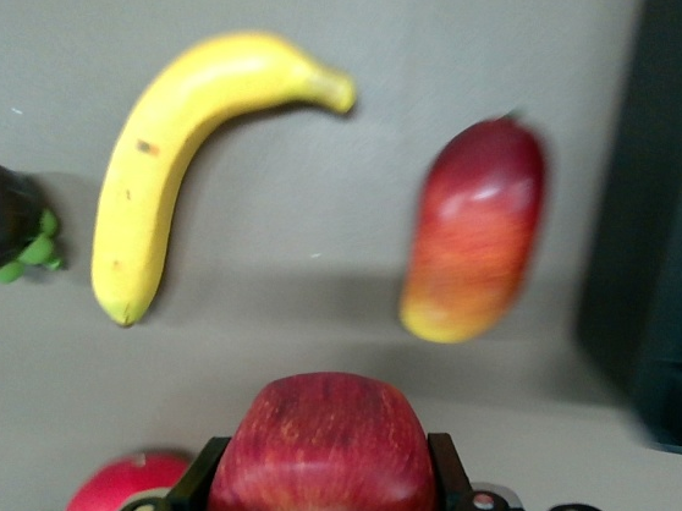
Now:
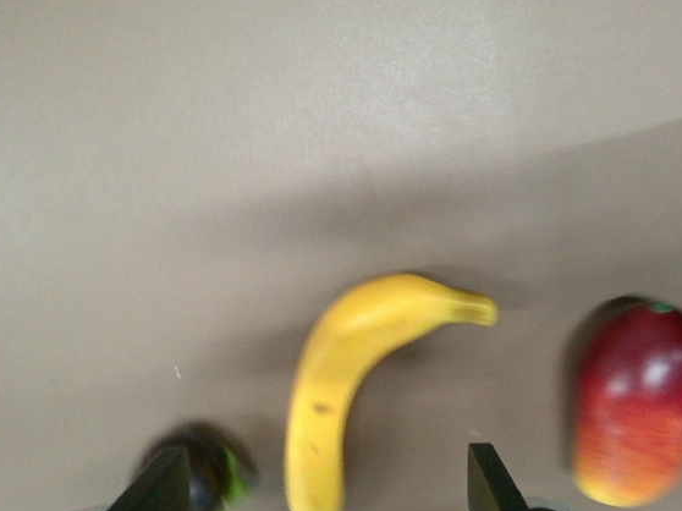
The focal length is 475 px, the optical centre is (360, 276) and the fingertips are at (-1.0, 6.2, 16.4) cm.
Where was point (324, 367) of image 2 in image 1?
[160, 107]
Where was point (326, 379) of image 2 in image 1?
[159, 119]
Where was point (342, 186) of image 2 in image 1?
out of view
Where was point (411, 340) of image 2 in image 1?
[261, 105]
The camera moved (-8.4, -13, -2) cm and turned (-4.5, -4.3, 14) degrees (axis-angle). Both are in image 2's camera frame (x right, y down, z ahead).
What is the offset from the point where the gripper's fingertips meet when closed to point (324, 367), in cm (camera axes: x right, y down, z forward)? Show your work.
Match in image 1: (160, 107)
Lens distortion: small
Corrected for the turn = (160, 107) rotated by (4.5, 4.3, -14) degrees = (157, 120)
Disparity in y = 120 − 367 = -247 px
Pixels from centre = 120 − 276 = -156 px
Depth = (focal length × move down − pixels from centre × move ahead) ÷ disparity = (475 × (-13) − (-156) × (-2)) ÷ (-247) = (-6175 − 312) ÷ (-247) = -6487 ÷ (-247) = 26.3 cm
Right of the camera = (x − centre x) × depth ÷ focal length = (324 − 360) × 26.3 ÷ 475 = -2.0 cm
Down from the camera = (y − centre y) × depth ÷ focal length = (367 − 276) × 26.3 ÷ 475 = 5.0 cm
From the fingertips = (right, down, depth) − fingertips = (-2.0, 5.0, 26.3) − (-1.0, 6.2, 16.4) = (-1.0, -1.2, 9.9) cm
Is that point where the fingertips would close? no
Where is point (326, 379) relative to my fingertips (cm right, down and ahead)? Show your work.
Match in image 1: (159, 119)
Lens distortion: small
Corrected for the turn = (159, 119) rotated by (4.5, 4.3, -14) degrees = (159, 132)
Disparity in y = 132 − 379 = -247 px
Pixels from centre = 132 − 276 = -144 px
Depth = (focal length × move down − pixels from centre × move ahead) ÷ disparity = (475 × (-13) − (-144) × (-2)) ÷ (-247) = (-6175 − 288) ÷ (-247) = -6463 ÷ (-247) = 26.2 cm
Right of the camera = (x − centre x) × depth ÷ focal length = (326 − 360) × 26.2 ÷ 475 = -1.9 cm
Down from the camera = (y − centre y) × depth ÷ focal length = (379 − 276) × 26.2 ÷ 475 = 5.7 cm
From the fingertips = (right, down, depth) − fingertips = (-1.9, 5.7, 26.2) − (-1.0, 6.2, 16.4) = (-0.9, -0.5, 9.8) cm
Is that point where the fingertips would close? no
